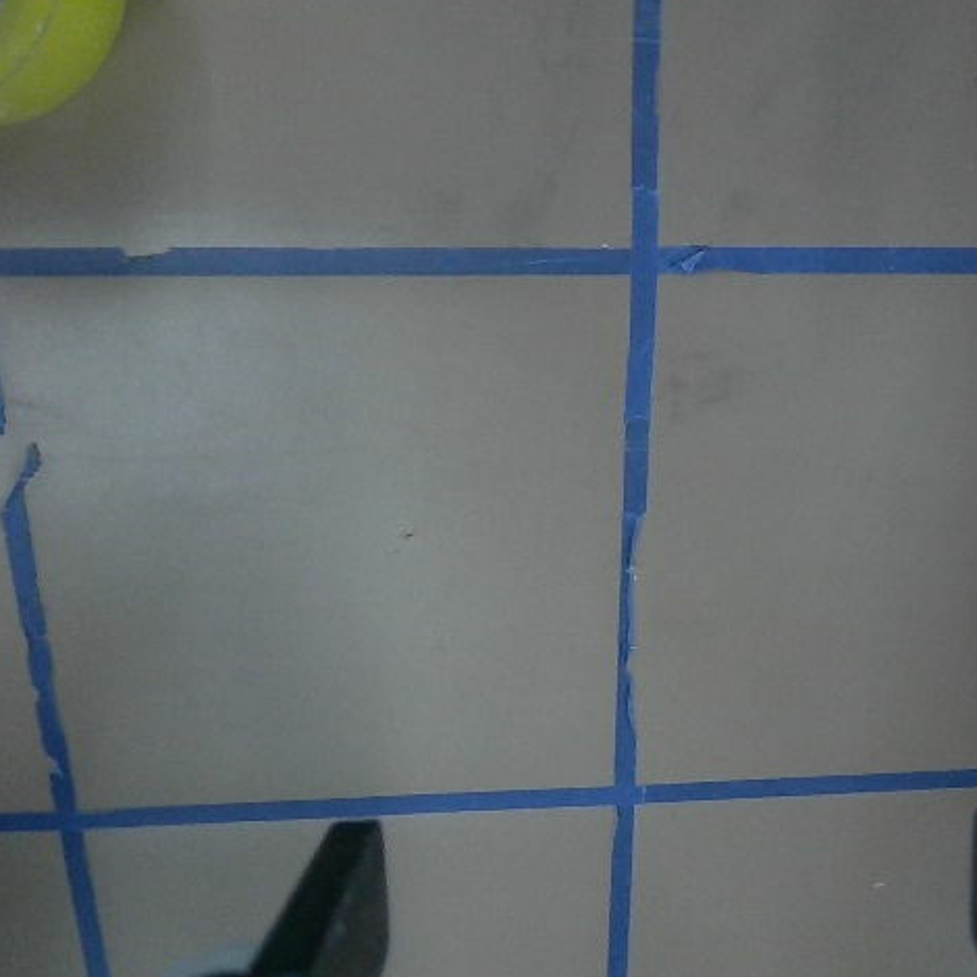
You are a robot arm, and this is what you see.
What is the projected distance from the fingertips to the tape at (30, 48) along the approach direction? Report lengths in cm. 14.4 centimeters
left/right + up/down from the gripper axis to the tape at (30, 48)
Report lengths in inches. Left by 7.2 inches, up by 6.9 inches
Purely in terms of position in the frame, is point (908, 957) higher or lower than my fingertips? Lower
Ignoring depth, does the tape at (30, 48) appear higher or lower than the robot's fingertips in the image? Higher
